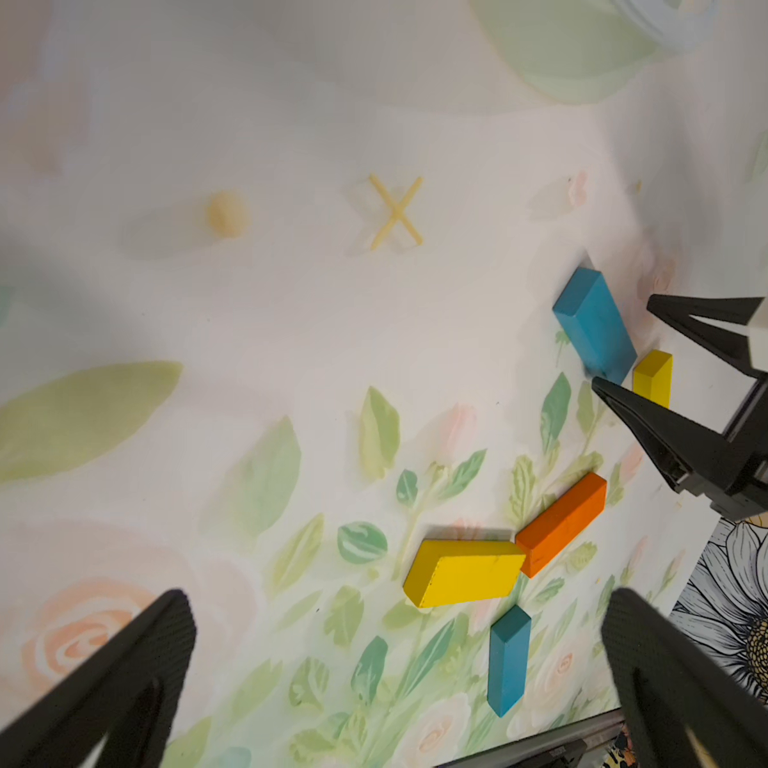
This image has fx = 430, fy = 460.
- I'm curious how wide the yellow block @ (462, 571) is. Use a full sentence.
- Width-wise, the yellow block @ (462, 571) comes in at 3.5 centimeters.
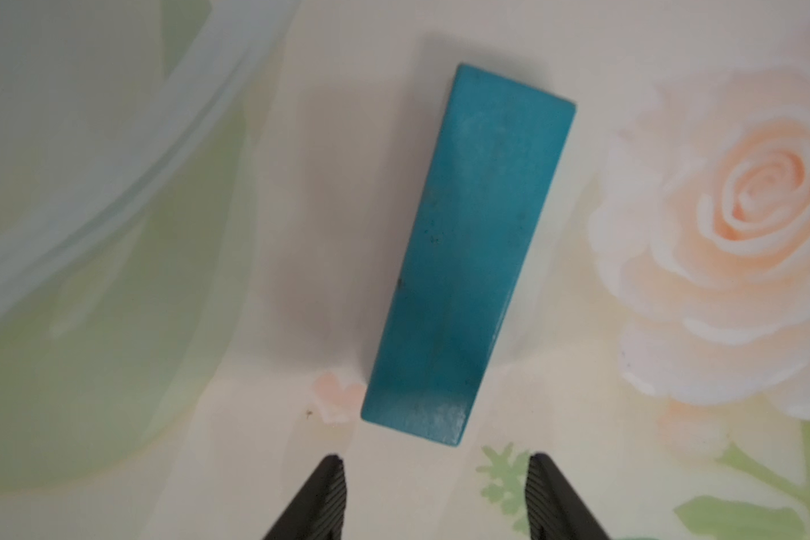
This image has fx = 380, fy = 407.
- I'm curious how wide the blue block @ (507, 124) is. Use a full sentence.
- Width-wise, the blue block @ (507, 124) comes in at 3.0 centimeters.
